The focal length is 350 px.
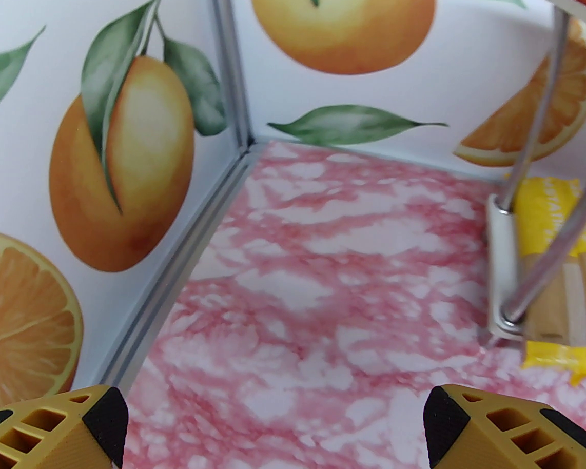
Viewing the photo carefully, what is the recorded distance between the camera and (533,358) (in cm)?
23.1

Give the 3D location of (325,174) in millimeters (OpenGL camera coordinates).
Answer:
(51, 93, -531)

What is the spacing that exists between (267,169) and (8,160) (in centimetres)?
39.2

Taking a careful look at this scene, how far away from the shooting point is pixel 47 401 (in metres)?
0.067

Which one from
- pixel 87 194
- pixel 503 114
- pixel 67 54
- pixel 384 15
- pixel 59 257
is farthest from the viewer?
pixel 503 114

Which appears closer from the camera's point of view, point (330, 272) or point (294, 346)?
point (294, 346)

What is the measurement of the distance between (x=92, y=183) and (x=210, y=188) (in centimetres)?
26.1

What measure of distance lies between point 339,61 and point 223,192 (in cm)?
27.6

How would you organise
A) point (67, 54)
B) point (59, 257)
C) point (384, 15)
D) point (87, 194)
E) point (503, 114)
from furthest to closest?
point (503, 114), point (384, 15), point (87, 194), point (59, 257), point (67, 54)

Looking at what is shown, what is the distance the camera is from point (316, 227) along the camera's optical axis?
0.459 metres

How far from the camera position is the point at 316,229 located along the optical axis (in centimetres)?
45.8

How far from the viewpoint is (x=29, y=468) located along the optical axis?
0.039 metres

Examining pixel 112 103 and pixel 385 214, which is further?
pixel 385 214

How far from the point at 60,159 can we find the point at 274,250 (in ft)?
0.915

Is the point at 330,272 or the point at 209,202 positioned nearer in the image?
the point at 330,272

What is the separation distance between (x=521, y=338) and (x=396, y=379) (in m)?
0.139

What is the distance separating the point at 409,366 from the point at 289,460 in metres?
0.155

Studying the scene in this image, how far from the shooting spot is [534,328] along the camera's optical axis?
249mm

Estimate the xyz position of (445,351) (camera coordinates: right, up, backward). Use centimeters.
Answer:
(16.7, -12.6, -33.4)

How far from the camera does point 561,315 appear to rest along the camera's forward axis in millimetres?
244

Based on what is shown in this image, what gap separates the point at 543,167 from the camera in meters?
0.471

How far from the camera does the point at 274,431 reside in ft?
0.959

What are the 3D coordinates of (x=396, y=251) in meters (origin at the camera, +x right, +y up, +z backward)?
(0.131, -0.021, -0.427)
